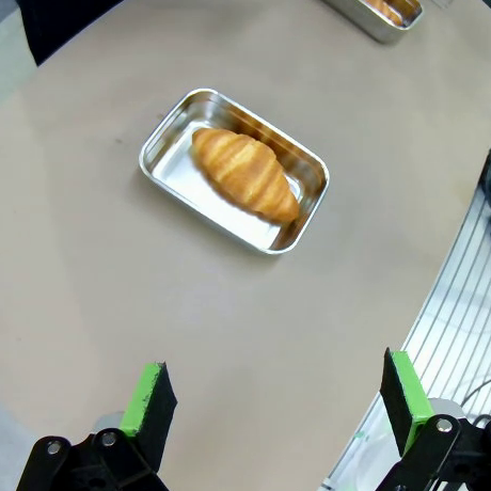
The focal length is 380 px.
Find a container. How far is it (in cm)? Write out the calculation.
Position in the image: (181, 171)
Opposite edges: (160, 122), (310, 218)
Size in the image = sqrt((310 - 160)**2 + (218 - 122)**2) = 178 px
True size ~ 20.3 cm
Distance from the camera = focal length * true size / size in the image = 380 * 20.3 / 178 = 43.3 cm
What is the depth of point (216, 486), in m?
0.380
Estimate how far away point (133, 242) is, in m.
0.399
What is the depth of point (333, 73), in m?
0.519
